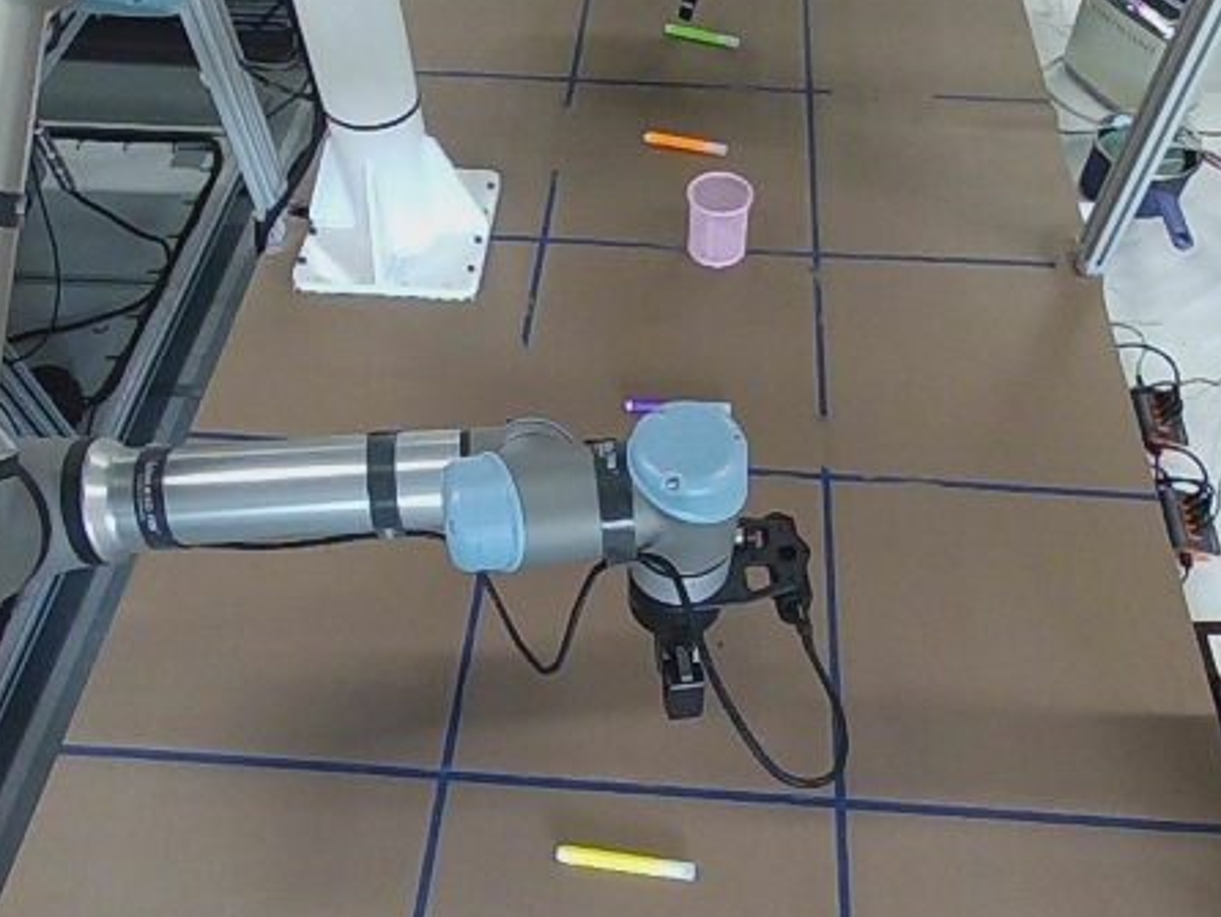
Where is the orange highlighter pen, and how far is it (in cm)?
(655, 138), 161.4 cm
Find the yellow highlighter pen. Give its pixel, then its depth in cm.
(584, 858), 97.1 cm
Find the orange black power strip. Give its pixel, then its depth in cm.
(1189, 507), 129.0 cm
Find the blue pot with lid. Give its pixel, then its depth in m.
(1181, 160), 1.636 m
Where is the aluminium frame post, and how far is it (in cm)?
(1203, 28), 113.0 cm
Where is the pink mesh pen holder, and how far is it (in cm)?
(718, 220), 138.3 cm
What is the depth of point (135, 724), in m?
1.056
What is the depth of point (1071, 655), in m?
1.102
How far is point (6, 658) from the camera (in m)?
1.890
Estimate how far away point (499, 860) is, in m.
0.978
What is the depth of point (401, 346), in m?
1.361
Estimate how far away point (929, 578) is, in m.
1.159
